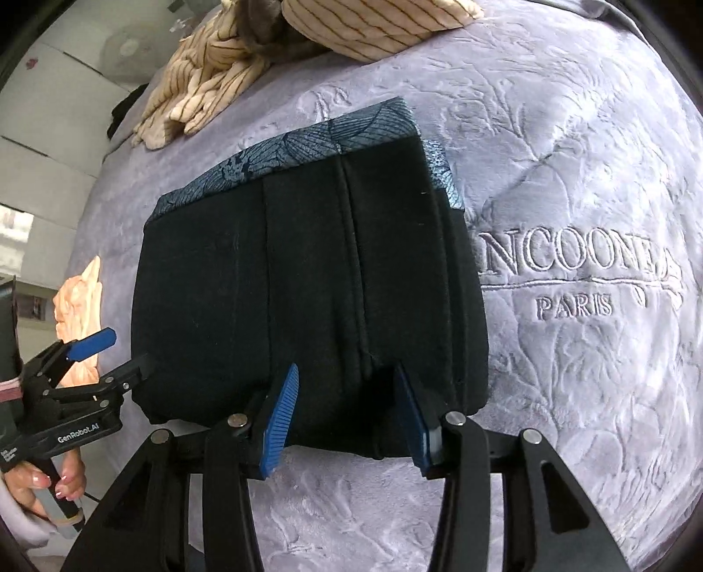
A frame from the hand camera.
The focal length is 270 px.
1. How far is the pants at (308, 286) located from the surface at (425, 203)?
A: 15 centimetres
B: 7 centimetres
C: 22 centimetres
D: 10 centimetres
B
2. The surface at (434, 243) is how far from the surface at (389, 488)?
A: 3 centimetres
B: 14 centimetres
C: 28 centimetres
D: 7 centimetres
B
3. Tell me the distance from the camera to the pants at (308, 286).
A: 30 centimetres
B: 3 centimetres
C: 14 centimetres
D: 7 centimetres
C
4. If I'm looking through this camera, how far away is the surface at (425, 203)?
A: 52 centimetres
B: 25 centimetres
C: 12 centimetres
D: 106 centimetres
C
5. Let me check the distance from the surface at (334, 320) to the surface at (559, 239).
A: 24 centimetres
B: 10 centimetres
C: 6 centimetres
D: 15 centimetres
D
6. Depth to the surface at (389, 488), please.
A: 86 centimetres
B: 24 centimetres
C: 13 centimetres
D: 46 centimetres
C
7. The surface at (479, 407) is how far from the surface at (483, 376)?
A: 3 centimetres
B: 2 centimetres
B
